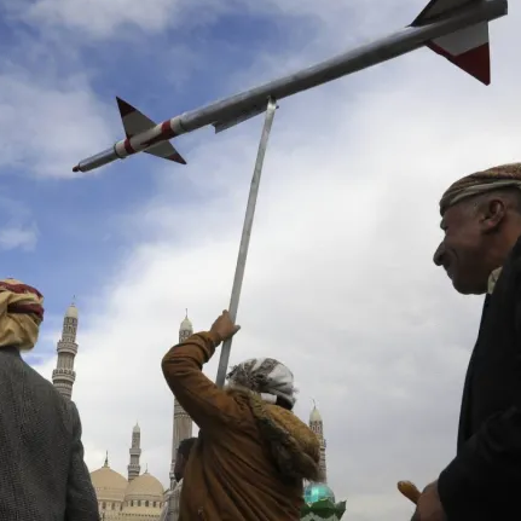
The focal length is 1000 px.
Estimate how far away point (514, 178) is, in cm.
217.4
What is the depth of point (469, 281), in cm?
219.6
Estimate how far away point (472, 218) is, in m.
2.20
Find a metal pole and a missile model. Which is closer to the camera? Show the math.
Metal pole: at (247, 236), depth ≈ 351.2 cm
Missile model: at (429, 29), depth ≈ 448.8 cm
Depths: 351.2 < 448.8
Closer to the camera: metal pole
